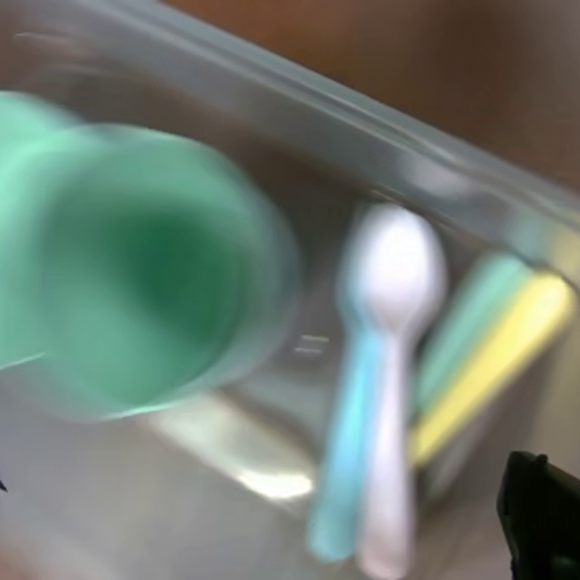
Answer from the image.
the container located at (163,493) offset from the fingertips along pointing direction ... 13.3 centimetres.
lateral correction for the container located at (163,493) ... Left.
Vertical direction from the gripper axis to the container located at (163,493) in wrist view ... Down.
